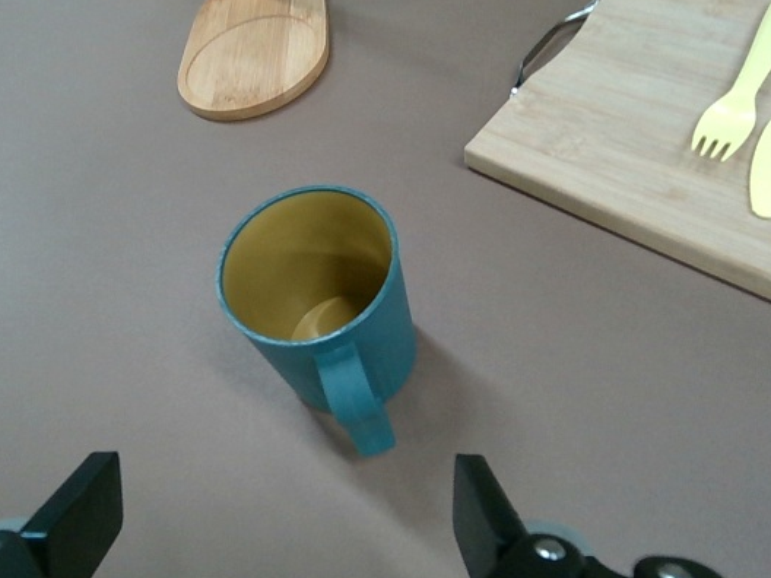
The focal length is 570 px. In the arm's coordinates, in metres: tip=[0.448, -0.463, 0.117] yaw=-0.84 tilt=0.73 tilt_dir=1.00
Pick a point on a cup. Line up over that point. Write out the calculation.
Cup: at (321, 299)
Where the gripper would land: (366, 553)
Offset right in the image ≈ -0.016 m
Offset up in the image ≈ 0.135 m
Image right, in the arm's axes = (cos(yaw), sin(yaw)) = (cos(-0.84), sin(-0.84)) = (0.667, -0.745)
Image up, in the arm's axes = (-sin(yaw), cos(yaw)) = (0.745, 0.667)
Move = offset right × image right + offset up × image up = -0.016 × (0.667, -0.745) + 0.135 × (0.745, 0.667) = (0.090, 0.102) m
Target = tip + move = (0.448, -0.463) + (0.090, 0.102) = (0.538, -0.361) m
Length of the move = √(0.090² + 0.102²) = 0.136 m
Lined up before moving (within 0.02 m)? 0.136 ≥ 0.02, so no
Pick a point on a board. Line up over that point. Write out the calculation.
Board: at (647, 108)
Where the gripper would land: (366, 553)
Offset right in the image ≈ 0.193 m
Offset up in the image ≈ 0.232 m
Image right, in the arm's axes = (cos(yaw), sin(yaw)) = (cos(-0.84), sin(-0.84)) = (0.667, -0.745)
Image up, in the arm's axes = (-sin(yaw), cos(yaw)) = (0.745, 0.667)
Move = offset right × image right + offset up × image up = 0.193 × (0.667, -0.745) + 0.232 × (0.745, 0.667) = (0.302, 0.011) m
Target = tip + move = (0.448, -0.463) + (0.302, 0.011) = (0.750, -0.452) m
Length of the move = √(0.302² + 0.011²) = 0.302 m
Lined up before moving (within 0.02 m)? 0.302 ≥ 0.02, so no
